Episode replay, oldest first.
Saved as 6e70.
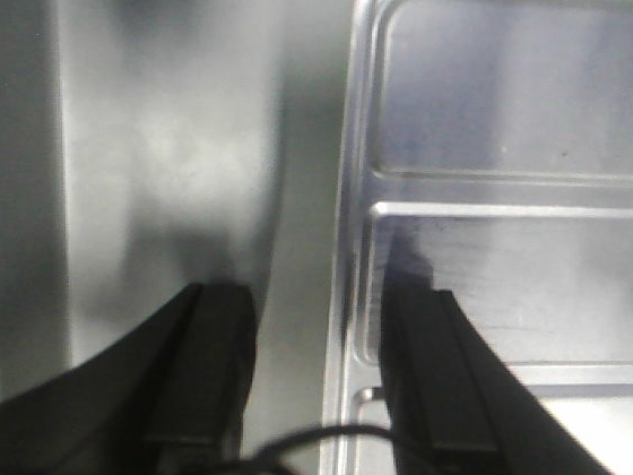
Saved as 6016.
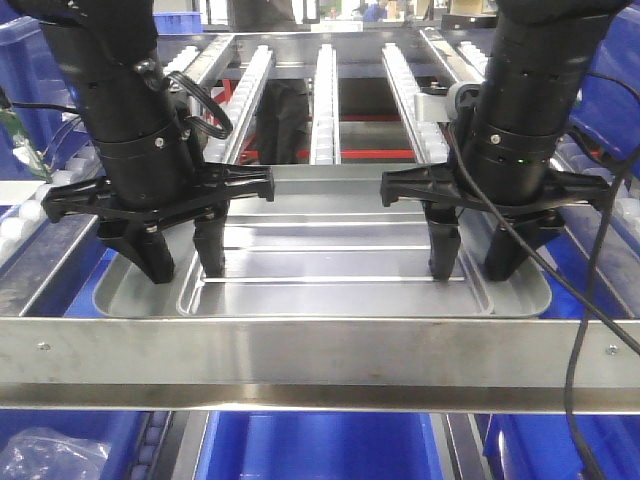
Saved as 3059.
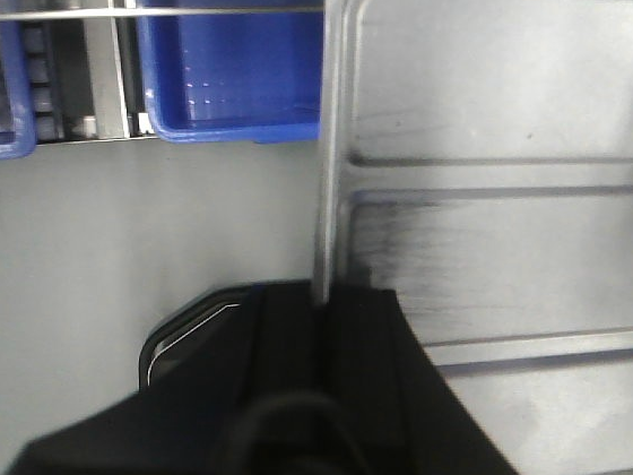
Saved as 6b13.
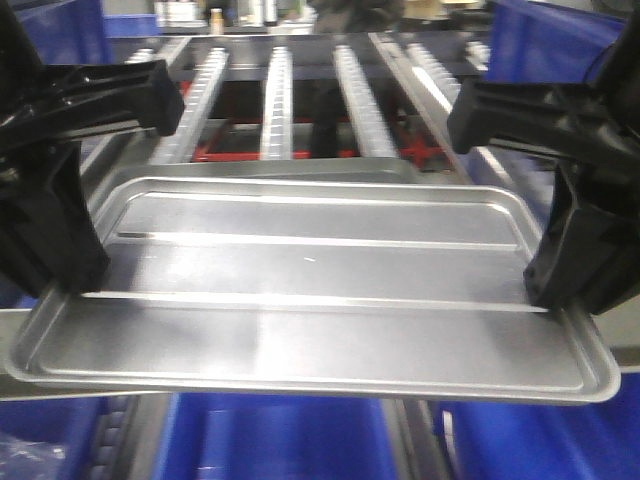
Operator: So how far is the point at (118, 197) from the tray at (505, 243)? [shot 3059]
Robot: 35.0 inches
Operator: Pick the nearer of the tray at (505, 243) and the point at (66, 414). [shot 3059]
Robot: The tray at (505, 243)
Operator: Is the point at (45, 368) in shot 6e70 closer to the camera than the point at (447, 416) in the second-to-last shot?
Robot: No
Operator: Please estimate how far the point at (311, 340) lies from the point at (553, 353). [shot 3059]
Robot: 3.5 inches
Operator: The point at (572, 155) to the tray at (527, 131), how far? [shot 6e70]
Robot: 0.4 inches
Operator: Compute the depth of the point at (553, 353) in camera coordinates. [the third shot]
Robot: 6.2 inches
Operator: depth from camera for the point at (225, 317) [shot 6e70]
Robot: 4.2 inches
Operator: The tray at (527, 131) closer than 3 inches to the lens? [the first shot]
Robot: No
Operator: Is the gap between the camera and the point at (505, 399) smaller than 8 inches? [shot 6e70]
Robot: Yes
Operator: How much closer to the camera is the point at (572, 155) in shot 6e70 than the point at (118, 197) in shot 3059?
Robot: 32.4 inches
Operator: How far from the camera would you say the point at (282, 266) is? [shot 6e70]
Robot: 4.9 inches
